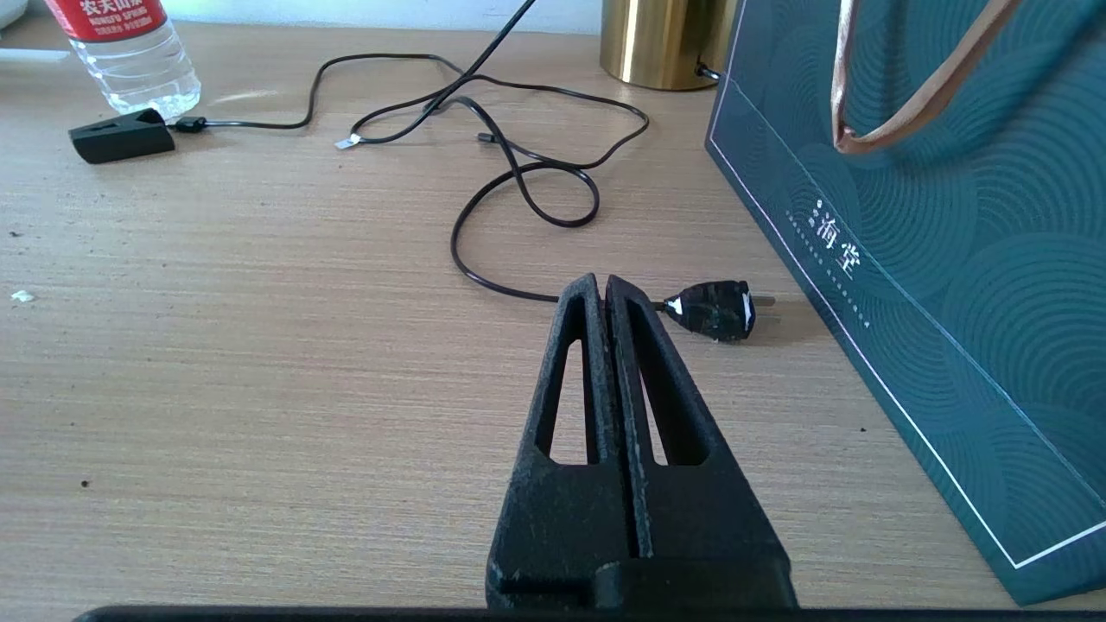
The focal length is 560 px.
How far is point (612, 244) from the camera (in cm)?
35.1
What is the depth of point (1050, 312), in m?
0.19
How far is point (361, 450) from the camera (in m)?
0.25
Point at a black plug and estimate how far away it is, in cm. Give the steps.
Position in the image: (713, 308)
Edge pixels: (704, 282), (704, 335)
Size in pixels = 335 - 282 = 53 px
Actual size ≈ 2.8 cm
Distance = focal length · actual size / size in pixels = 560 · 2.8 / 53 = 29.6 cm
